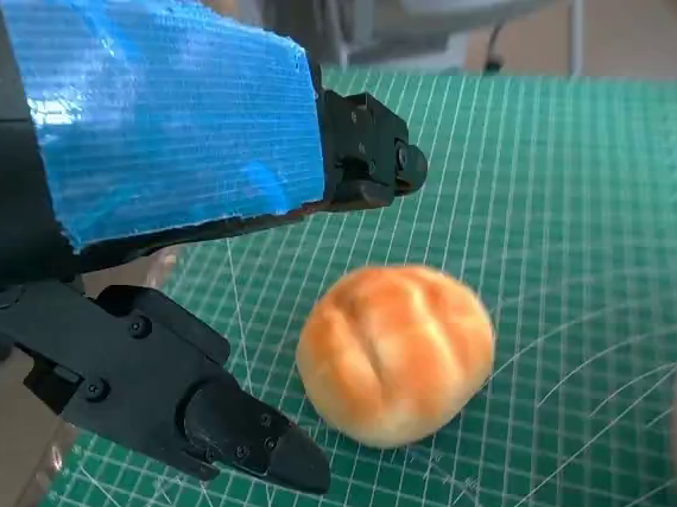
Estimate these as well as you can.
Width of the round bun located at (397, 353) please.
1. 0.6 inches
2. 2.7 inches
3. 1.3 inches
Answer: 2. 2.7 inches
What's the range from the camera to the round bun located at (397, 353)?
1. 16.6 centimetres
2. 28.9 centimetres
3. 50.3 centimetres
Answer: 1. 16.6 centimetres
